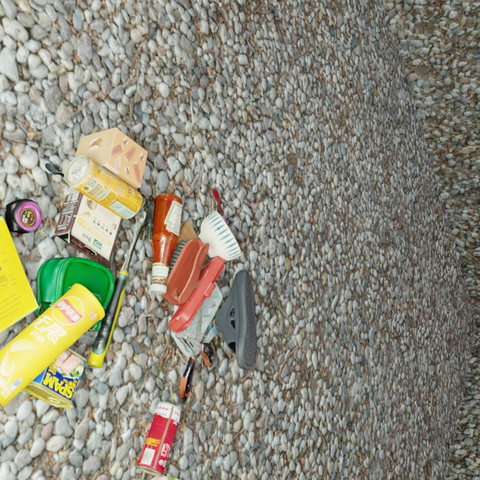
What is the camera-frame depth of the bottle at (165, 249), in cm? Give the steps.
Opposite edges: (168, 193), (163, 294)
Real span across the line of sight ~ 20.6 cm
Span in pixels = sqrt((168 - 163)**2 + (294 - 193)**2) = 101 px
Focal length ~ 610 px
Distance from the camera = focal length * real span / span in pixels = 610 * 20.6 / 101 = 124.4 cm
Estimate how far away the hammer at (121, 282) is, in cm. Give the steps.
Opposite edges: (150, 200), (93, 367)
Real span across the line of sight ~ 33.1 cm
Span in pixels = sqrt((150 - 93)**2 + (367 - 200)**2) = 176 px
Distance from the camera = focal length * real span / span in pixels = 610 * 33.1 / 176 = 114.7 cm
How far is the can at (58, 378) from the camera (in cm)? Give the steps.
Opposite edges: (73, 351), (47, 403)
Real span across the line of sight ~ 9.6 cm
Span in pixels = sqrt((73 - 47)**2 + (403 - 351)**2) = 58 px
Distance from the camera = focal length * real span / span in pixels = 610 * 9.6 / 58 = 101.0 cm
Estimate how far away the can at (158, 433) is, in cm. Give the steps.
Opposite edges: (170, 403), (149, 473)
Real span across the line of sight ~ 14.4 cm
Span in pixels = sqrt((170 - 149)**2 + (473 - 403)**2) = 73 px
Distance from the camera = focal length * real span / span in pixels = 610 * 14.4 / 73 = 120.3 cm
